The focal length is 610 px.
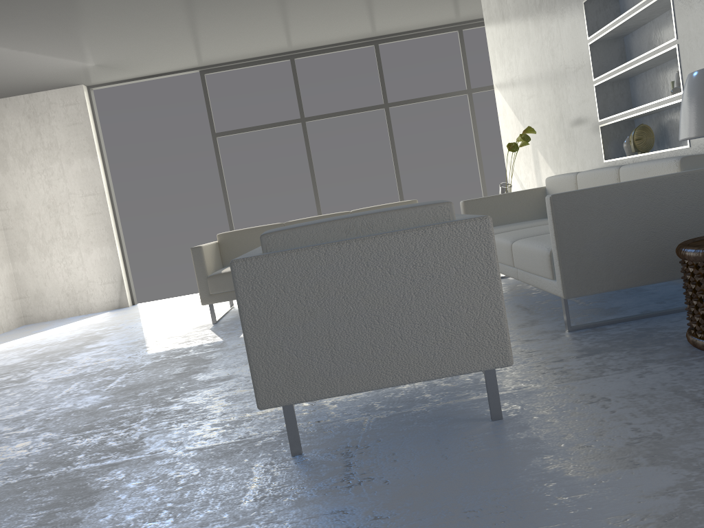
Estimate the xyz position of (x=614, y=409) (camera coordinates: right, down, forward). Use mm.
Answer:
(737, 407, 1708)

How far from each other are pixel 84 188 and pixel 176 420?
205 inches

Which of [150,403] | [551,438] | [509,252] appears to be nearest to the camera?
[551,438]

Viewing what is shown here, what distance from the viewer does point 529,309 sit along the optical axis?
125 inches

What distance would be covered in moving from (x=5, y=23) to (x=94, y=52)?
3.54 ft

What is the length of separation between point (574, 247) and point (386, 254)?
45.4 inches

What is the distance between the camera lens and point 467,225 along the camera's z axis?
5.59 feet

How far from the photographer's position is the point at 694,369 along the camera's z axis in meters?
1.91

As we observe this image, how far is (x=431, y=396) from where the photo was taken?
6.84 feet

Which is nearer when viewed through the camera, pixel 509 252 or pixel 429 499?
pixel 429 499

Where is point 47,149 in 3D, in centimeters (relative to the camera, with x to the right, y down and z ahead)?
(-336, -126, 673)

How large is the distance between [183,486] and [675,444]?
127 cm

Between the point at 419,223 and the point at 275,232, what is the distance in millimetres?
419

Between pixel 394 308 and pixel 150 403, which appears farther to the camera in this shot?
pixel 150 403

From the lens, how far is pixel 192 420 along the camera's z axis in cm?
228

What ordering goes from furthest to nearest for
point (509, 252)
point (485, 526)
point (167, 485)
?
point (509, 252)
point (167, 485)
point (485, 526)

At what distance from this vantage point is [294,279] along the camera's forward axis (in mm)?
1708

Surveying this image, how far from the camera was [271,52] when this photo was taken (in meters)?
6.71

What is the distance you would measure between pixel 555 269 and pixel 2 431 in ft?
8.02

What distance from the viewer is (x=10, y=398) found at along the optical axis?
126 inches

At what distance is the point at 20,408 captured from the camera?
2943 mm

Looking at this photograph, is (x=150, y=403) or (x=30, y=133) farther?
(x=30, y=133)

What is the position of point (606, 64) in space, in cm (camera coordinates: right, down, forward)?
(157, -123, 375)
